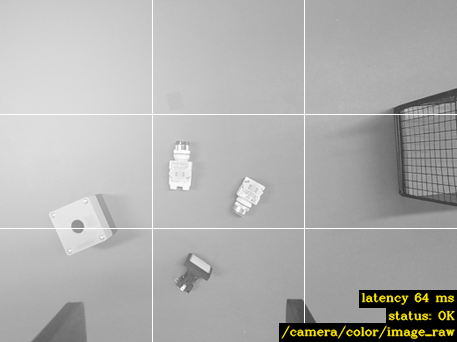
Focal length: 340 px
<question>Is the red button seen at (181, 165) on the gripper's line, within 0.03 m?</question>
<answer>No.</answer>
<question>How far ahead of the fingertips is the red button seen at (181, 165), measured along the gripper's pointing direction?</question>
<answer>0.419 m.</answer>
